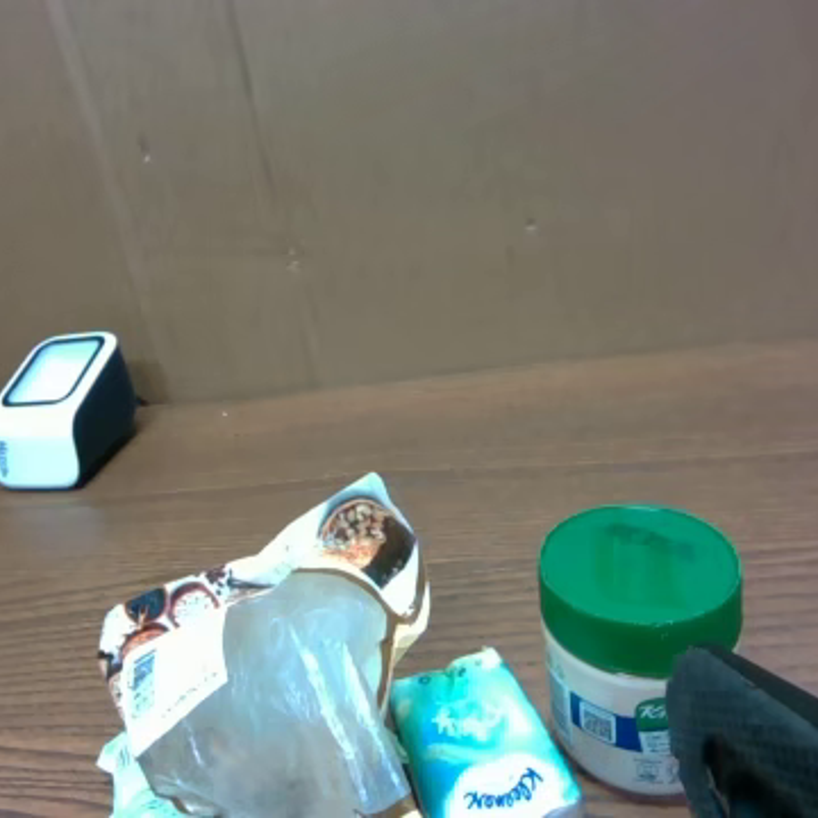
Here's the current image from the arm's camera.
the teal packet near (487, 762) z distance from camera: 0.26 metres.
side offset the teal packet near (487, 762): 0.06 metres to the right.
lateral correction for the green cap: 0.11 metres to the right.
